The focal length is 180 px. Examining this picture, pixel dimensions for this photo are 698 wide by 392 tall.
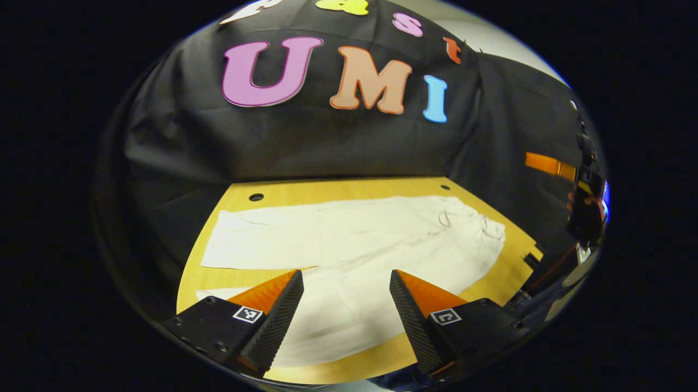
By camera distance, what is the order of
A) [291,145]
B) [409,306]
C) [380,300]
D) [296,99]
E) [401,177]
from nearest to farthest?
[409,306] → [380,300] → [296,99] → [291,145] → [401,177]

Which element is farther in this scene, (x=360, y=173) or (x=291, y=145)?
(x=360, y=173)

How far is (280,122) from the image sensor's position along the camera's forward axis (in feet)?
1.474

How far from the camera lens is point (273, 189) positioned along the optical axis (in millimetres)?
553

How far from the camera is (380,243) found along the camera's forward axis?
1.270 feet

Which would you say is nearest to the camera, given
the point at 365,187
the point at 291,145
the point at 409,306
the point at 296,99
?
the point at 409,306

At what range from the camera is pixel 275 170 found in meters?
0.549

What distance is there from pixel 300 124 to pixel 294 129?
24mm

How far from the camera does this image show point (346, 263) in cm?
32.4

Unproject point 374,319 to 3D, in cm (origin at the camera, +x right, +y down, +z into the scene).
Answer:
(4.1, 21.3, 21.1)

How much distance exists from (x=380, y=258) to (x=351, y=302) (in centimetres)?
13.0

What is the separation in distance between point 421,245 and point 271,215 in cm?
39.6

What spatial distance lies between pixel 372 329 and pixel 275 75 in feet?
2.276

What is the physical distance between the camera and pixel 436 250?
1.216ft

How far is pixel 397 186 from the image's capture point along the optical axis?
2.211ft

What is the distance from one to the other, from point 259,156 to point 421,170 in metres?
0.641

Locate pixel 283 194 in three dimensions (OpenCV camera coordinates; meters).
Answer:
(-0.211, -0.019, 0.534)

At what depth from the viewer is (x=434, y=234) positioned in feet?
1.395

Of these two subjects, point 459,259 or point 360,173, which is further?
point 360,173

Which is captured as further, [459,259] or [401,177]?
[401,177]

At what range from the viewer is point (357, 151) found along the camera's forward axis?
58.9cm

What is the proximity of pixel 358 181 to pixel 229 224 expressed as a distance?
1.589ft

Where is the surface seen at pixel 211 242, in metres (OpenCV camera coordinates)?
(-0.322, 0.114, 0.305)
